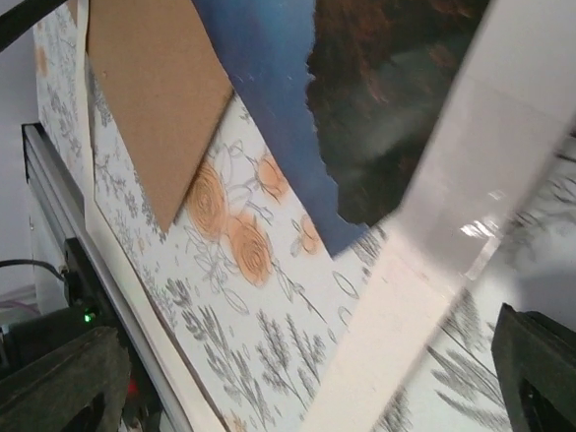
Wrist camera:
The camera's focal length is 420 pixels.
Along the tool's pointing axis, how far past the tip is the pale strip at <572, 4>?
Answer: 0.015 meters
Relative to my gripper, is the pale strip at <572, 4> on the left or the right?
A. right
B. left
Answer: A
